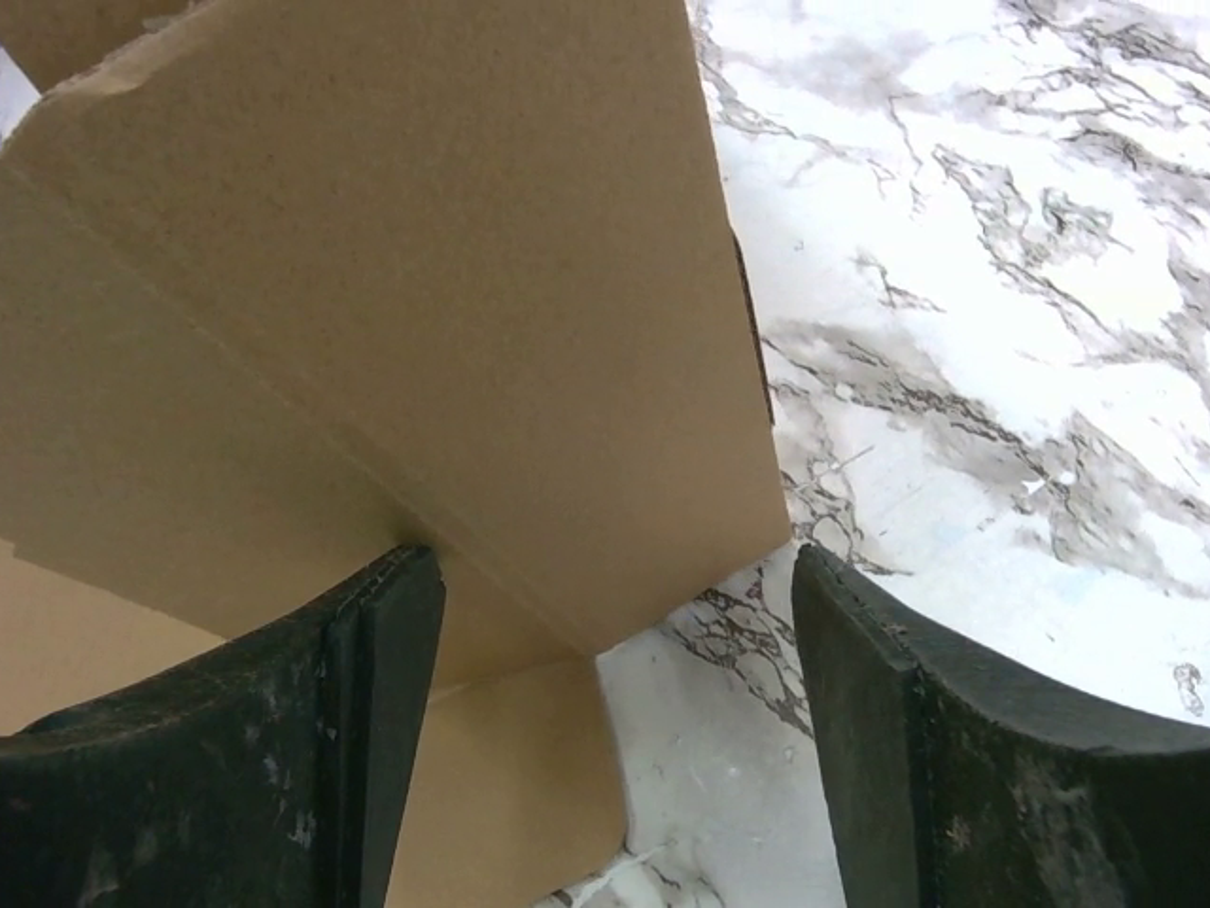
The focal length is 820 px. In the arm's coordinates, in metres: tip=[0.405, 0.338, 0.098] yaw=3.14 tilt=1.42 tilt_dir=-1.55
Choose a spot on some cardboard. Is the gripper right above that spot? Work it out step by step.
Cardboard: at (311, 316)
Where the gripper would land: (668, 687)
Gap right in the image ≈ -0.026 m
Gap up in the image ≈ 0.006 m
Image right, in the arm's axes = (cos(yaw), sin(yaw)) = (cos(3.14), sin(3.14)) = (-1.000, 0.002)
Image up, in the arm's axes = (-sin(yaw), cos(yaw)) = (-0.002, -1.000)
Move = gap right × image right + gap up × image up = -0.026 × (-1.000, 0.002) + 0.006 × (-0.002, -1.000) = (0.026, -0.006) m
New position = tip + move = (0.405, 0.338) + (0.026, -0.006) = (0.431, 0.332) m
Length of the move = √(0.026² + (-0.006)²) = 0.027 m
Lined up (within 0.02 m)? 0.027 ≥ 0.02, so no
